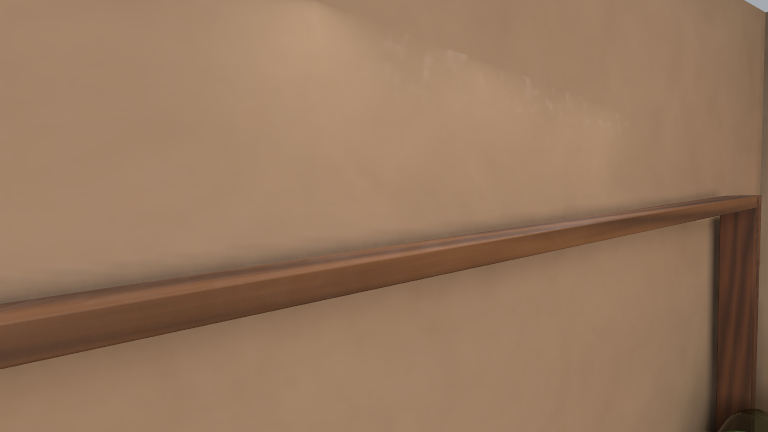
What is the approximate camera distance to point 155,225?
43.1cm

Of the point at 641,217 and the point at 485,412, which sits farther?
the point at 641,217

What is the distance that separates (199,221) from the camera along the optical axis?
1.492 feet

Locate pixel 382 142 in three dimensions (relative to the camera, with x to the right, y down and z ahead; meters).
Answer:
(-0.003, -0.154, 0.581)

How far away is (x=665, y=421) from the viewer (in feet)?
3.744

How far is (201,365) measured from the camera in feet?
1.521

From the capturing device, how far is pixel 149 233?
0.429m

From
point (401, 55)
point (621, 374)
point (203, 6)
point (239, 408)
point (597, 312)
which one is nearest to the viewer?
point (203, 6)

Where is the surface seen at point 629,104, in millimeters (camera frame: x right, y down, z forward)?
(837, -380, 947)

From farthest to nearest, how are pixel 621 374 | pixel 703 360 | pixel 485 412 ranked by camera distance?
pixel 703 360 > pixel 621 374 > pixel 485 412

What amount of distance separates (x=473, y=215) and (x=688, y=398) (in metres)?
1.475

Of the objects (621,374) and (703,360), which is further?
(703,360)

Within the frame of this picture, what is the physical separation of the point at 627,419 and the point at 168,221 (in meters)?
1.552

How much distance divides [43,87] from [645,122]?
1.534 metres

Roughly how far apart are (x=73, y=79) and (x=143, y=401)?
0.486 meters

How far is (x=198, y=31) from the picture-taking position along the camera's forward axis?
44.4 centimetres

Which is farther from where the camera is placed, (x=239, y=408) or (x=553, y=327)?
(x=553, y=327)

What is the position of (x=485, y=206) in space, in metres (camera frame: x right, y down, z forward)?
(0.257, -0.024, 0.703)

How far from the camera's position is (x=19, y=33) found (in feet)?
1.198

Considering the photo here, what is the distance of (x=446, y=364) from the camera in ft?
2.204

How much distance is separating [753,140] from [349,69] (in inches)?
83.96

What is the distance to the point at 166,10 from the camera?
42.7 cm

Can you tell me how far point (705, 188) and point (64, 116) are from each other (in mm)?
2019
